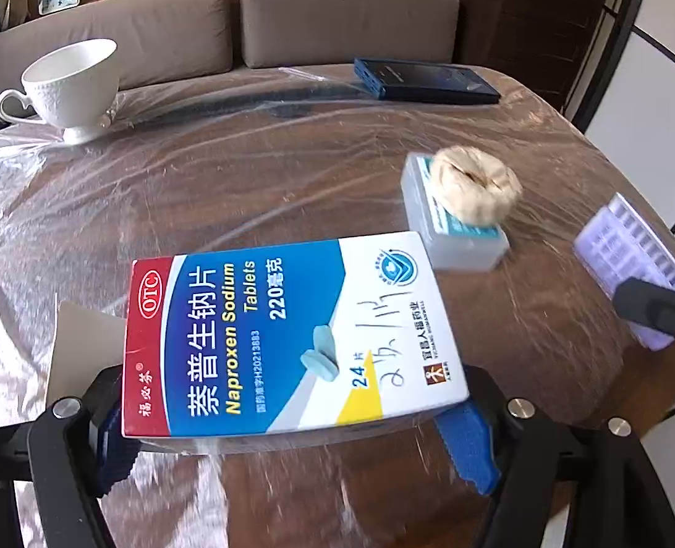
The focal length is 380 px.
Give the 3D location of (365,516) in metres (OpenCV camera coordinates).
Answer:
(0.015, 0.103, 0.137)

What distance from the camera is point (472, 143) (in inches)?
12.13

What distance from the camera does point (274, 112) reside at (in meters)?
0.294

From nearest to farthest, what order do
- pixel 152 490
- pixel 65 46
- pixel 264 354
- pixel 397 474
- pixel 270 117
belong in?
pixel 264 354 → pixel 152 490 → pixel 397 474 → pixel 270 117 → pixel 65 46

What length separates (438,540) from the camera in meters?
0.133

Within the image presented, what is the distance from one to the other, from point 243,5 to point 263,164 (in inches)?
47.15

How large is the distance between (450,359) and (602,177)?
0.376m

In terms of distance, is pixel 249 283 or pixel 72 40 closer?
pixel 249 283

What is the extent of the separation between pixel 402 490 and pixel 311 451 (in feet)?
0.146

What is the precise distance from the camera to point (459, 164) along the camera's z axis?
0.200 metres

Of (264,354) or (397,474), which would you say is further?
(397,474)

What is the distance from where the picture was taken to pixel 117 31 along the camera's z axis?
0.908 meters

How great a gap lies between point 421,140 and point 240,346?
270mm

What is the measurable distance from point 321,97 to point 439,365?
301 millimetres

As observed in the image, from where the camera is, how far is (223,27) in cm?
106.9

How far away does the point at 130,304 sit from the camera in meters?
0.078

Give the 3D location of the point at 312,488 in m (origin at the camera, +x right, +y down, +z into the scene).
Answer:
(-0.008, 0.091, 0.142)

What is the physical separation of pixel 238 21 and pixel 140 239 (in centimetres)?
130.4

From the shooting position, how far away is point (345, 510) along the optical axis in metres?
0.138

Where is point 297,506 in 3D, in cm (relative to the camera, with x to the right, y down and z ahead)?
(-1.3, 9.7, 13.6)

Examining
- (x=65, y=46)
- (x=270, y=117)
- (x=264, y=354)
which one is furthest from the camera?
(x=65, y=46)

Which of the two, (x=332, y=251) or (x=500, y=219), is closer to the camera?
(x=332, y=251)

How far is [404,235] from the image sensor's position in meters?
0.094
